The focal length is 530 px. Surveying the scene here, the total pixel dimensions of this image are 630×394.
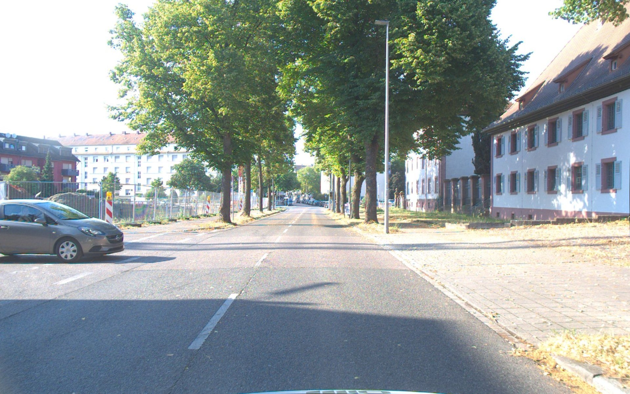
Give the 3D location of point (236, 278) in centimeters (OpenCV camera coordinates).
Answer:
(-150, 144, 949)

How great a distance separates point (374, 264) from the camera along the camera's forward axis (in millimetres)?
11475

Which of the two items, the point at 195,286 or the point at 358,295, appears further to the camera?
the point at 195,286

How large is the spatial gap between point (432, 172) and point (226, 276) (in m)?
59.6

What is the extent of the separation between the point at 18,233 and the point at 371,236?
1166 cm

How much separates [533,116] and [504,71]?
1446cm

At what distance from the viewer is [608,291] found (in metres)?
8.01

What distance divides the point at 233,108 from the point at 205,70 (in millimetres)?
5002

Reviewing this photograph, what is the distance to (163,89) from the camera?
31722mm

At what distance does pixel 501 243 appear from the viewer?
15570 millimetres

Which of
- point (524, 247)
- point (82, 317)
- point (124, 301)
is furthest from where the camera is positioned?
point (524, 247)

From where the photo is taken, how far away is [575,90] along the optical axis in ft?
102

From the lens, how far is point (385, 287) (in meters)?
8.59

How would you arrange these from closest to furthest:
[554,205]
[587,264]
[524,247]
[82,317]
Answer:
[82,317], [587,264], [524,247], [554,205]

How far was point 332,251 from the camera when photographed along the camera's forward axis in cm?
1404

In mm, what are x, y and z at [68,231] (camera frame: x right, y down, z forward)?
(-6063, 858, 12757)

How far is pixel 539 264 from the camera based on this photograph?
437 inches

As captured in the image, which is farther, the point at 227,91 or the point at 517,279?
the point at 227,91

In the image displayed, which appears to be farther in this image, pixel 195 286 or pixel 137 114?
pixel 137 114

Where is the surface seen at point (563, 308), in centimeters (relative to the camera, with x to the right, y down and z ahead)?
(320, 143, 698)

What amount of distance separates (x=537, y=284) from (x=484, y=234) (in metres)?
10.3

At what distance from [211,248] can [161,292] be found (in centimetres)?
738

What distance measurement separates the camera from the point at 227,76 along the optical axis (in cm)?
2481
